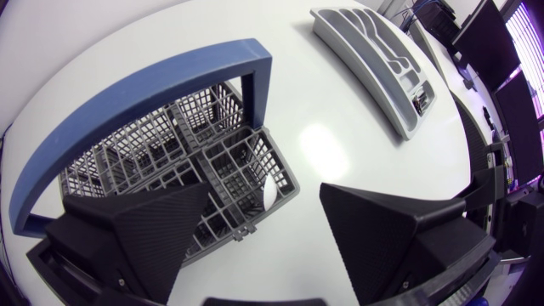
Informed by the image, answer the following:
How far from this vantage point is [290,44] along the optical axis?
379 millimetres

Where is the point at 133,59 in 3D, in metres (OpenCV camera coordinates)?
(-0.273, -0.166, 0.309)

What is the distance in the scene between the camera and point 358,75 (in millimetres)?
367

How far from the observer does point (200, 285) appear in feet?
0.66

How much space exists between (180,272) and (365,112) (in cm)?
42.3

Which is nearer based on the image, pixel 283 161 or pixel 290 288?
pixel 283 161

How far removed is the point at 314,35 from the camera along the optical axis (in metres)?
0.41

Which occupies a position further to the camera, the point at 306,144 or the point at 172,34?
the point at 172,34

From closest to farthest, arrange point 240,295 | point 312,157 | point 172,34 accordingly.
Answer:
point 240,295, point 312,157, point 172,34

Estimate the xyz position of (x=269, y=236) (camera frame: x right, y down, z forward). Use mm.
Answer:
(7, 136, 242)

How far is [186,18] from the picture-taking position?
37.0 centimetres

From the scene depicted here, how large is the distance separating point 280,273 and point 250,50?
0.27 m

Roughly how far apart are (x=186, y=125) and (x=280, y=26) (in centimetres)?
36.4

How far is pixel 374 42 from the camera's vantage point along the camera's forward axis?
0.45 meters

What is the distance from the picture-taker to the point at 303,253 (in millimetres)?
239

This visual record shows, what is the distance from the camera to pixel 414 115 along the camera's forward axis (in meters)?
0.34

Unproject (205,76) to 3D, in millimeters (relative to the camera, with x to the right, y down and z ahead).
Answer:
(-23, -24, 69)

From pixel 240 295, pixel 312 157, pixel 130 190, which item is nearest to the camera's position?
pixel 130 190

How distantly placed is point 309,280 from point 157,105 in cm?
29.5

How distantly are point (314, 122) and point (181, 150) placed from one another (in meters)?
0.23

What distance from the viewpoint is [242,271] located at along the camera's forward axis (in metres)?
0.22

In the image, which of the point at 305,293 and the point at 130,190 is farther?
the point at 305,293

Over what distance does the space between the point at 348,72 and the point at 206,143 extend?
35.9cm
